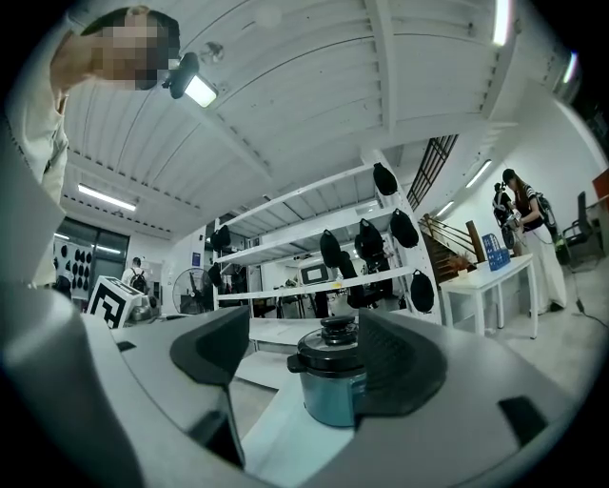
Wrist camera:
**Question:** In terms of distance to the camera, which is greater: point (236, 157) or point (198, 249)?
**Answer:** point (198, 249)

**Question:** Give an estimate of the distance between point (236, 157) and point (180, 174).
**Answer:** ~106 cm

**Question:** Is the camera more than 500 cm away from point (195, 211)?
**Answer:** no

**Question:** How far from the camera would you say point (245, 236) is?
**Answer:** ~211 cm

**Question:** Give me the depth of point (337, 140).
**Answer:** ~185 cm

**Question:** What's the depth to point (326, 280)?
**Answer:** ~118 cm

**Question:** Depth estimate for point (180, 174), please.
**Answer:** ~186 cm

